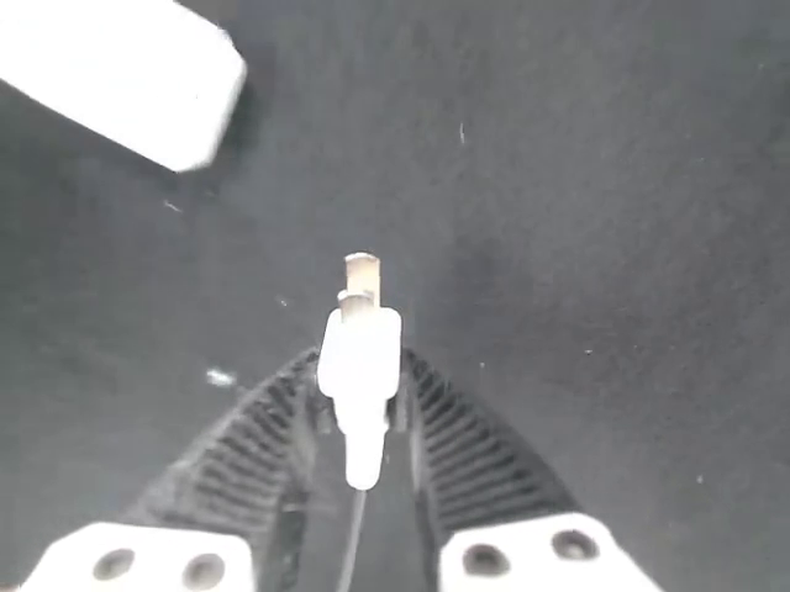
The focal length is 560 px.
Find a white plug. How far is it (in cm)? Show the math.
Location: (361, 350)
Endpoints: (318, 363), (398, 378)
Size in pixels = sqrt((398 - 318)**2 + (378 - 363)**2) = 81 px
True size ~ 1.7 cm
Distance = focal length * true size / size in pixels = 560 * 1.7 / 81 = 11.8 cm
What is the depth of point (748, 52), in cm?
14.5
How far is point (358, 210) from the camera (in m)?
0.15
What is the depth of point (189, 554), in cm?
7.2
